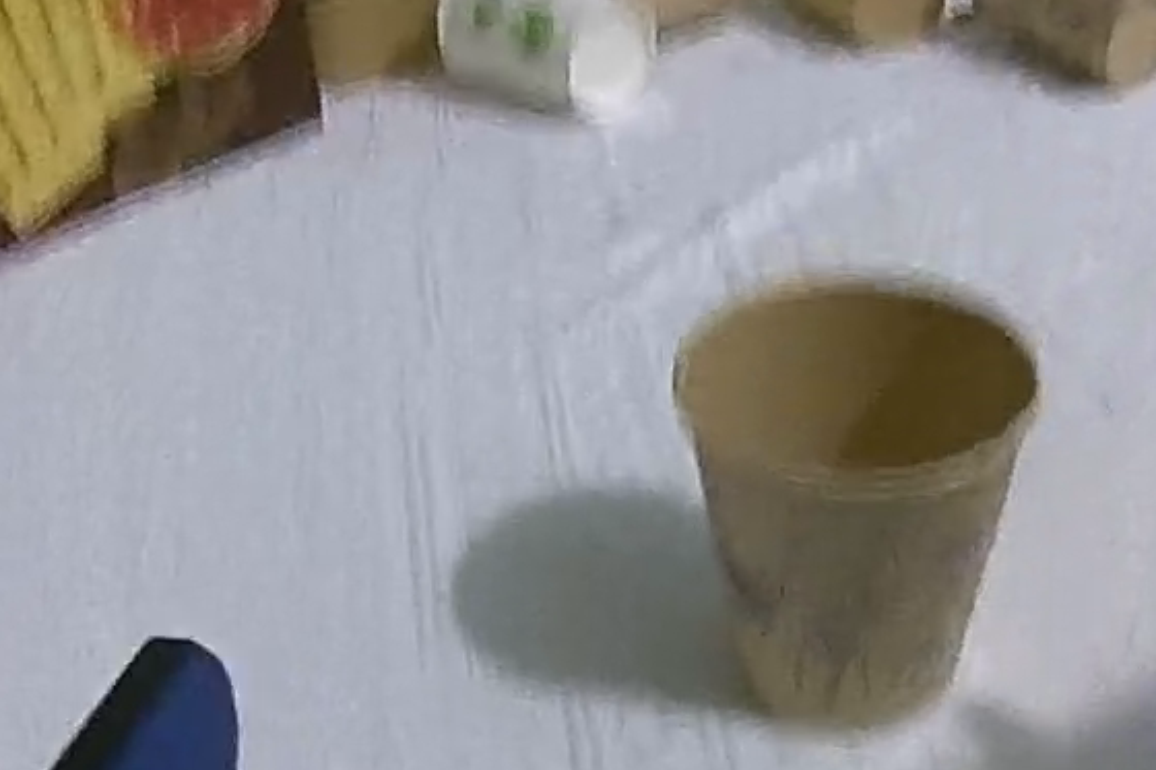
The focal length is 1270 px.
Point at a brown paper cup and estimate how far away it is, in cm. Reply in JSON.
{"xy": [853, 418], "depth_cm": 29.8}
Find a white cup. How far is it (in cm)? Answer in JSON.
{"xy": [531, 25], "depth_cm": 55.5}
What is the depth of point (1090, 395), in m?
0.383
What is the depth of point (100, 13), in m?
0.488
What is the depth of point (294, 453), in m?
0.377
